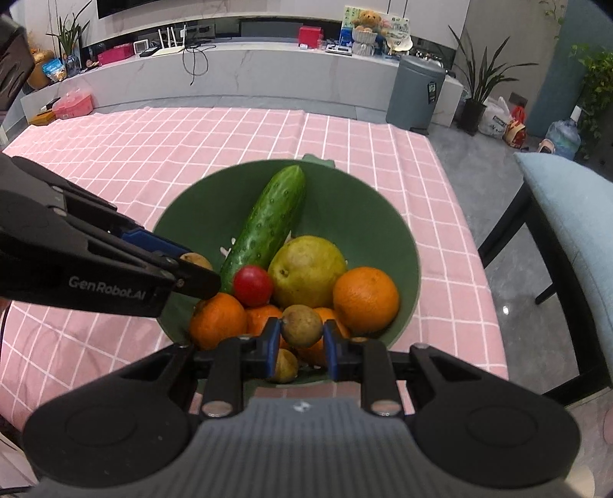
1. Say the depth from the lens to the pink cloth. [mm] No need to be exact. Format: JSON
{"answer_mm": 375}
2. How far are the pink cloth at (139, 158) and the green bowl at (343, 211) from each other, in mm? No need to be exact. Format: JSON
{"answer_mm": 337}
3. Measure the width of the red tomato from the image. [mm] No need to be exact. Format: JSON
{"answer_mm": 28}
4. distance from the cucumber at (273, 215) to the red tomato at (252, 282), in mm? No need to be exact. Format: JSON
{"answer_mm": 62}
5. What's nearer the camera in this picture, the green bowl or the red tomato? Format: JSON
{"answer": "red tomato"}
